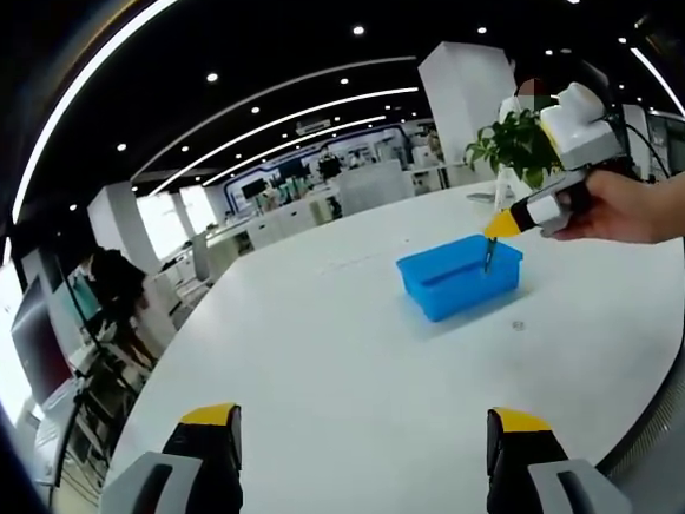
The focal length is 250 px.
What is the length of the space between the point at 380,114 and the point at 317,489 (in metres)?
5.888

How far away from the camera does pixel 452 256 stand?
0.400 metres

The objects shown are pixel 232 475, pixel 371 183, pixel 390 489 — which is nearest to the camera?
pixel 232 475

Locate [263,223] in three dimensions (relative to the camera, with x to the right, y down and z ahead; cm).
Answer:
(-90.4, -39.7, 274.6)

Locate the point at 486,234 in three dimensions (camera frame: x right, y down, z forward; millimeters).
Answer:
(152, -29, 235)

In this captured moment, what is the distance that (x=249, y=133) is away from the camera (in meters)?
4.305

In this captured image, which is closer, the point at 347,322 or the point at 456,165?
the point at 347,322

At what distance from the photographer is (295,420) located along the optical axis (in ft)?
0.758

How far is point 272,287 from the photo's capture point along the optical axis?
0.631 m

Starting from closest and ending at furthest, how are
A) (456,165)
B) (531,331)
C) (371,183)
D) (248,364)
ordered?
(531,331), (248,364), (371,183), (456,165)

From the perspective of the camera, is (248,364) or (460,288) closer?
(460,288)

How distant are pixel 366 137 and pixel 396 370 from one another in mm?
5327

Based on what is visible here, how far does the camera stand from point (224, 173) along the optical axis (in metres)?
5.039

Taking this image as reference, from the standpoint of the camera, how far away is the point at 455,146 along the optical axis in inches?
119.68

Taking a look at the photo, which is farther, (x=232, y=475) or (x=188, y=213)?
(x=188, y=213)

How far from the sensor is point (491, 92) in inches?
84.57

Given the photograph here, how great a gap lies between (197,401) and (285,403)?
179 mm

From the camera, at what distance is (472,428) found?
0.514 feet

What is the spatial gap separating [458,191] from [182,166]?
550.4 centimetres

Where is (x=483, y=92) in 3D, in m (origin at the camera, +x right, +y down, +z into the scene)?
(1.629, -2.108, 2.205)

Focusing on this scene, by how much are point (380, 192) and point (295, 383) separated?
1.630 metres

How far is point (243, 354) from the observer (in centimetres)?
38.8

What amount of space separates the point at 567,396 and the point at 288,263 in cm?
75.3
